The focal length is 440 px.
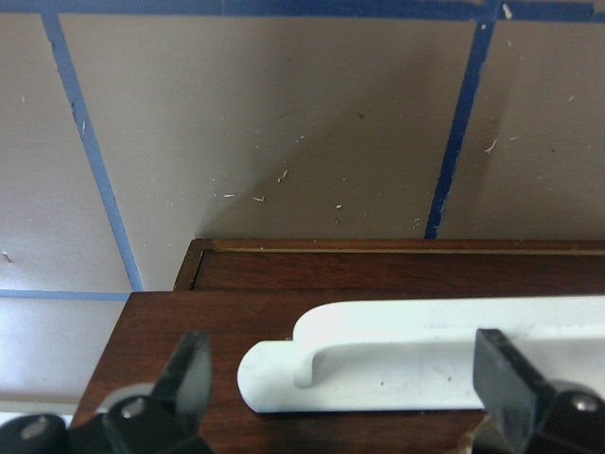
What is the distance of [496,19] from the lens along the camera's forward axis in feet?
0.778

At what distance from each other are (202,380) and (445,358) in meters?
0.114

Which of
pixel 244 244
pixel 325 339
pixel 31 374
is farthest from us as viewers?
pixel 31 374

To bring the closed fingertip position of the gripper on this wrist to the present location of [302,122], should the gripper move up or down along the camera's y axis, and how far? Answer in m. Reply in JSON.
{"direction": "up", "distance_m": 0.104}

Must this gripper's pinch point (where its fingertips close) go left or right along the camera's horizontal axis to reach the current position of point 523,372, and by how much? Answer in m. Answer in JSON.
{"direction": "right", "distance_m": 0.043}

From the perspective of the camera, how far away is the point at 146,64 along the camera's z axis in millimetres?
258

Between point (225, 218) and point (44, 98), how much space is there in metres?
0.137

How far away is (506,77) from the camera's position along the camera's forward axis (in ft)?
0.842

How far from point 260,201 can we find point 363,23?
0.138m

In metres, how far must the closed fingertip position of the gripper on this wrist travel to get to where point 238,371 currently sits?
0.080

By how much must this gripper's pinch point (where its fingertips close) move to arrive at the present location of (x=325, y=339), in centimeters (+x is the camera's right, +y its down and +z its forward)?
(-0.5, 1.1, 3.3)

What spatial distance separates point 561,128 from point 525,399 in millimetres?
224

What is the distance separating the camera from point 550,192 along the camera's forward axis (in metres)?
0.307

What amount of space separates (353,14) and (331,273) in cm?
16.3

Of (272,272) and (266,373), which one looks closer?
(266,373)

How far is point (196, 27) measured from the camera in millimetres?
244

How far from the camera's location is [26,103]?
0.275 m

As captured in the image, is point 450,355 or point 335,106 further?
point 335,106

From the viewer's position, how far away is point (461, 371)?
0.200 meters

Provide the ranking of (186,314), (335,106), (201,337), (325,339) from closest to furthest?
1. (201,337)
2. (325,339)
3. (186,314)
4. (335,106)

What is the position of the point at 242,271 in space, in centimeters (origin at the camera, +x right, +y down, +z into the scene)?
(-4.7, 3.2, 31.0)

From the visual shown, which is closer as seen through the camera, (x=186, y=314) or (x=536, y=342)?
(x=536, y=342)

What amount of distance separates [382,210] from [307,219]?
0.180 feet

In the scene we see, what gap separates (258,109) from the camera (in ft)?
0.899

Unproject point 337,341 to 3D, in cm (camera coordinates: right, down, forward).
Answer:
(1.2, 5.0, 19.1)

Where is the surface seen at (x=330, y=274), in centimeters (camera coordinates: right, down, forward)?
(1.4, 3.4, 30.7)

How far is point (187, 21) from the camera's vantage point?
0.242 metres
